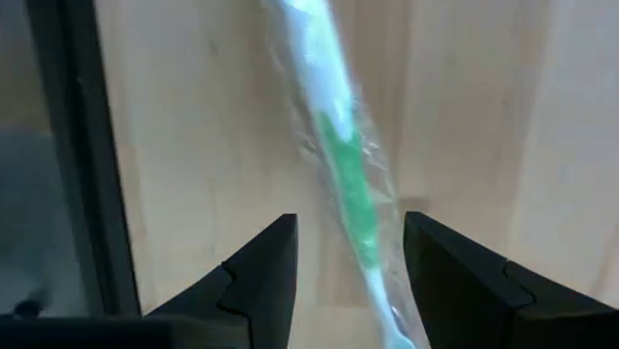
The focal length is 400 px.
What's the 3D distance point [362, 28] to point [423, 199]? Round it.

6cm

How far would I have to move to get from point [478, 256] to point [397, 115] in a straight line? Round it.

7cm

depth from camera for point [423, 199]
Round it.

14cm

